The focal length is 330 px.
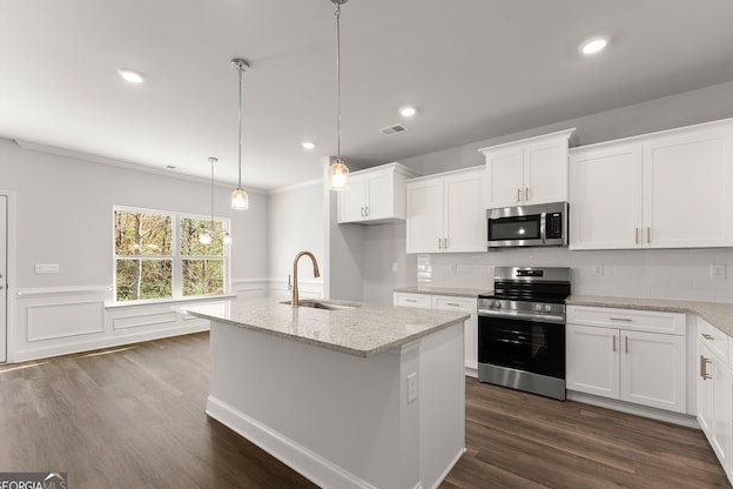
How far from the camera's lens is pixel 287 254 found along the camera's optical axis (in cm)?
646

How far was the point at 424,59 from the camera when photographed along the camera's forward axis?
237 centimetres

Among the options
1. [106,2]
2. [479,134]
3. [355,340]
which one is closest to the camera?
[355,340]

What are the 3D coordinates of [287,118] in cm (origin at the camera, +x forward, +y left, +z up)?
(337, 82, 130)

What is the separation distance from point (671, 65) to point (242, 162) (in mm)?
4813

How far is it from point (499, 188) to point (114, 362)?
5016mm

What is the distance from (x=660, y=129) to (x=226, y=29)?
3683 mm

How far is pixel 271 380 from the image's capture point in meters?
2.19

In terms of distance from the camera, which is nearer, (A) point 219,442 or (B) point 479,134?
(A) point 219,442

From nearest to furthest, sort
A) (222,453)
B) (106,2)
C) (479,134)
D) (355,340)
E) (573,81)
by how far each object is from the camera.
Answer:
1. (355,340)
2. (106,2)
3. (222,453)
4. (573,81)
5. (479,134)

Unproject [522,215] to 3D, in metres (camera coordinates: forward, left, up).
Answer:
(3.31, -1.59, 0.29)

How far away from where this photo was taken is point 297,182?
618 cm

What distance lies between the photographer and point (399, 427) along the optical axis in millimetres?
1549

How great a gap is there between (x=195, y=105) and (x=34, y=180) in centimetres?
293

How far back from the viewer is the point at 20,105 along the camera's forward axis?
3.12 m

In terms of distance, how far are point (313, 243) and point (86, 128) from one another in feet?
11.3

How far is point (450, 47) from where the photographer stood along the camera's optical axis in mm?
2230

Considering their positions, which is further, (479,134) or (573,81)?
(479,134)

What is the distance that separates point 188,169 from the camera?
533cm

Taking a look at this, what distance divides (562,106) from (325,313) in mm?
2917

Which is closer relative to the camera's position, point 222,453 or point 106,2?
point 106,2

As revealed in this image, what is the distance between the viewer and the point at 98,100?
2994 mm

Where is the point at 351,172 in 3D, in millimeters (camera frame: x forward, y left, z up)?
(4829, 214, 1065)
